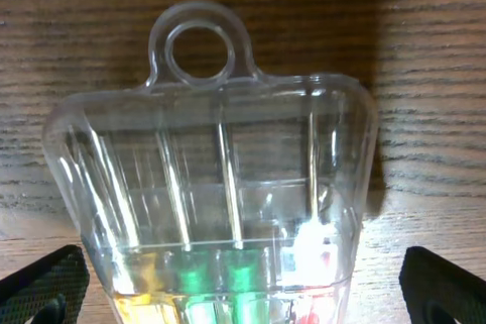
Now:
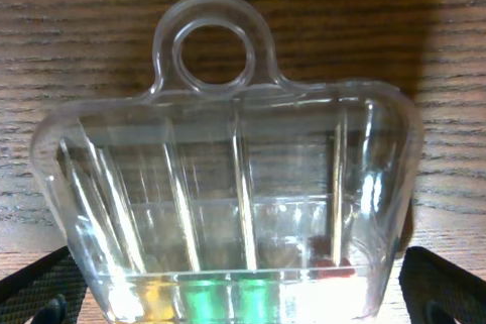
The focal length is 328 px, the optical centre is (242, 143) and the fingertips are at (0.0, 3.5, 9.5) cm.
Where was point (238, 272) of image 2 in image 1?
[225, 242]
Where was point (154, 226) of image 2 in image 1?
[149, 211]
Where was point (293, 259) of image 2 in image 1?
[276, 237]
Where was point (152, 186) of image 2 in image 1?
[147, 174]
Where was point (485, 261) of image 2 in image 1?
[449, 241]
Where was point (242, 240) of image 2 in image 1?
[229, 222]
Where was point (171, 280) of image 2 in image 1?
[165, 253]
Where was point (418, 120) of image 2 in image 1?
[377, 109]
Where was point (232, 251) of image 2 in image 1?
[221, 233]
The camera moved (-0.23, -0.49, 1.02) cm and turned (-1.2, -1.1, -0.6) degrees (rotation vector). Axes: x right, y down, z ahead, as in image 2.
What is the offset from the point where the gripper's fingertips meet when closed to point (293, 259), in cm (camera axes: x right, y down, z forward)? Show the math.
Match in image 1: (276, 237)
Lens distortion: small
Corrected for the turn = (276, 237) rotated by (1.2, 1.1, 0.6) degrees = (281, 230)
Shift in y = 230 - 259 = -29 px
Pixels from centre = 230 - 143 = 87 px
Depth = (focal length · move down - pixels from centre · move ahead) / shift = (328 · (-0.49) - 87 · 1.02) / (-29) = (-160.72 - 88.74) / (-29) = -249.46 / (-29) = 8.6 cm
Right of the camera = (x - centre x) · depth / focal length = (293 - 242) · 8.6 / 328 = 1.3 cm
Down from the camera = (y - centre y) · depth / focal length = (259 - 143) · 8.6 / 328 = 3.0 cm
Offset = (right, down, depth) - fingertips = (1.3, 3.0, 8.6) - (0.0, 3.5, 9.5) = (1.3, -0.5, -0.9) cm
Between the fingers? yes
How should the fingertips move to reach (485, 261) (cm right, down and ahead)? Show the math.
Match in image 1: (449, 241)
Lens distortion: small
Corrected for the turn = (449, 241) rotated by (1.2, 1.1, 0.6) degrees = (456, 237)
Shift in x = 456 - 485 = -29 px
Pixels from centre = 456 - 242 = 214 px
Depth = (focal length · move right - pixels from centre · move ahead) / shift = (328 · (-0.23) - 214 · 1.02) / (-29) = (-75.44 - 218.28) / (-29) = -293.72 / (-29) = 10.1 cm
Right of the camera = (x - centre x) · depth / focal length = (485 - 242) · 10.1 / 328 = 7.5 cm
Down from the camera = (y - centre y) · depth / focal length = (261 - 143) · 10.1 / 328 = 3.6 cm
Offset = (right, down, depth) - fingertips = (7.5, 3.6, 10.1) - (0.0, 3.5, 9.5) = (7.5, 0.1, 0.6) cm
Between the fingers? no
